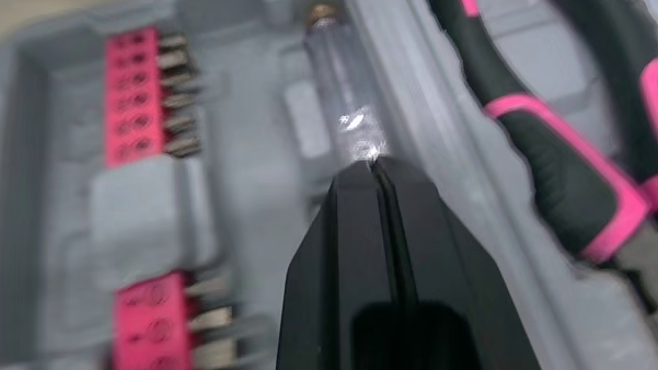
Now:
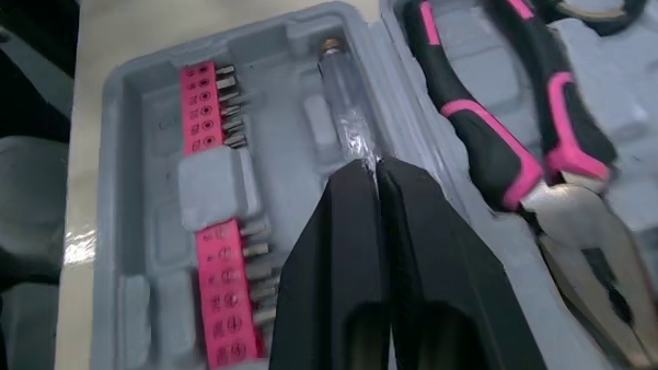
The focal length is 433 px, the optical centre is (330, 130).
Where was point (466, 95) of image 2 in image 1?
[522, 89]
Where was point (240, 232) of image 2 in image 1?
[185, 292]
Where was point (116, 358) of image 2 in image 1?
out of view
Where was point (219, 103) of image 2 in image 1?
[160, 89]
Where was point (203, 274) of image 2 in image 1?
[120, 366]
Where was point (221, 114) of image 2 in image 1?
[163, 106]
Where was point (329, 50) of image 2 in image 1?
[320, 21]
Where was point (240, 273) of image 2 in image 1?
[181, 362]
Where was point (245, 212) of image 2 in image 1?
[194, 260]
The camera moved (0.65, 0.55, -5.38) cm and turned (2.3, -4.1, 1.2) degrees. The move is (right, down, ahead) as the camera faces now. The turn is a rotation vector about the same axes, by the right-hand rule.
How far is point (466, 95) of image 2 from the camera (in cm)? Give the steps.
Match in image 1: (522, 89)
Lens distortion: small
Without the rotation = (522, 89) rotated by (-2.3, 4.1, -1.2) degrees = (559, 101)
Disparity in x = 559 - 466 = 93 px
Pixels from centre = 559 - 330 = 229 px
Depth = (focal length * move right - pixels from centre * move ahead) / disparity = (433 * 0.65 - 229 * (-5.38)) / 93 = (281.45 - (-1232.02)) / 93 = 1513.47 / 93 = 16.3 cm
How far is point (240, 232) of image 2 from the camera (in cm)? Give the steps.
Match in image 1: (185, 292)
Lens distortion: small
Without the rotation = (185, 292) rotated by (-2.3, 4.1, -1.2) degrees = (220, 311)
Disparity in y = 311 - 232 = 79 px
Pixels from centre = 311 - 130 = 181 px
Depth = (focal length * move down - pixels from centre * move ahead) / disparity = (433 * 0.55 - 181 * (-5.38)) / 79 = (238.15 - (-973.78)) / 79 = 1211.93 / 79 = 15.3 cm
